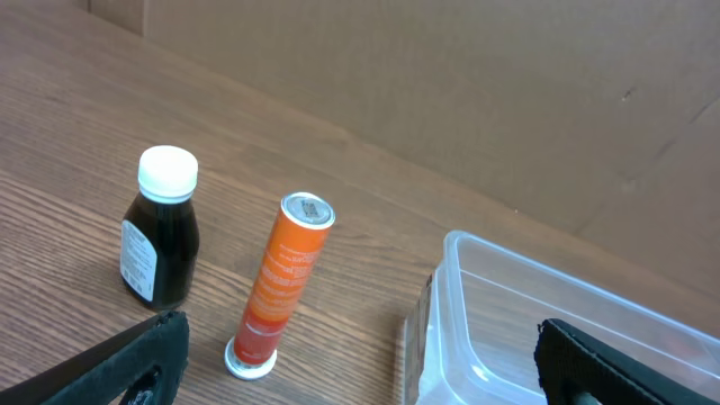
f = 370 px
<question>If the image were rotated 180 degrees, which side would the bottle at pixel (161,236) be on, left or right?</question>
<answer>Right.</answer>
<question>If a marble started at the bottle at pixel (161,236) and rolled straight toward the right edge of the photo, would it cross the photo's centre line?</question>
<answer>Yes.</answer>
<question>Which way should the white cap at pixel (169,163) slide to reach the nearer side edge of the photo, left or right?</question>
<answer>Left.</answer>
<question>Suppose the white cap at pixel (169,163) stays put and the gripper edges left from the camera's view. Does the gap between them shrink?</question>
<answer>Yes.</answer>
